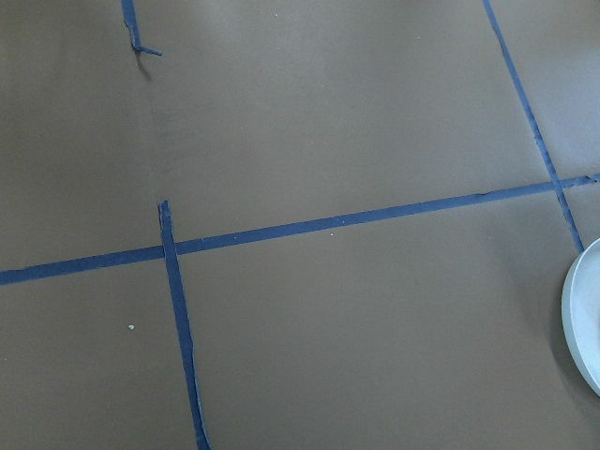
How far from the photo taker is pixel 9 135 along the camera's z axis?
1.065 ft

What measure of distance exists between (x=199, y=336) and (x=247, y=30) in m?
0.280

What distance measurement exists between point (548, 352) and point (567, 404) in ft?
0.157

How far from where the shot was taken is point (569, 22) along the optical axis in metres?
0.546

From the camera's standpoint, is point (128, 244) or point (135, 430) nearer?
point (135, 430)

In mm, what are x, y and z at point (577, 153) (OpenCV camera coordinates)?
(311, -84, 488)

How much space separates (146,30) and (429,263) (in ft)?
1.067

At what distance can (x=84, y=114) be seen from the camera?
1.131 feet

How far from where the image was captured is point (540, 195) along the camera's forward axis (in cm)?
45.7

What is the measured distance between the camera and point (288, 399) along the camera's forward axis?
1.088 feet

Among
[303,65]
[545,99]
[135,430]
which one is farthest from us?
[545,99]

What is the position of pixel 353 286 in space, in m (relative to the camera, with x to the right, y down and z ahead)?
(0.045, 0.050, 0.371)

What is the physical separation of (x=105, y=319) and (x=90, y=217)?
76 mm

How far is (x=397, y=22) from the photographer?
1.525 feet

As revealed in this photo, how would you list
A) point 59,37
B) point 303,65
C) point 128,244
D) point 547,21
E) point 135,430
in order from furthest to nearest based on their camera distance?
1. point 547,21
2. point 303,65
3. point 59,37
4. point 128,244
5. point 135,430

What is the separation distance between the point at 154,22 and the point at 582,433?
536 millimetres

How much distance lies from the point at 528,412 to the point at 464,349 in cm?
8.1

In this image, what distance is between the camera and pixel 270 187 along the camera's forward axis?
37.3cm

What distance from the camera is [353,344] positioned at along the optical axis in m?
0.358

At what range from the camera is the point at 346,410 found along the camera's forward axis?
34.2 cm

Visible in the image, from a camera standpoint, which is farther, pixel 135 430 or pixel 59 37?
pixel 59 37

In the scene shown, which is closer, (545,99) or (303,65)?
(303,65)

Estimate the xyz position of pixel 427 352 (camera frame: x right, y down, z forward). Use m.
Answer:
(0.109, 0.107, 0.374)
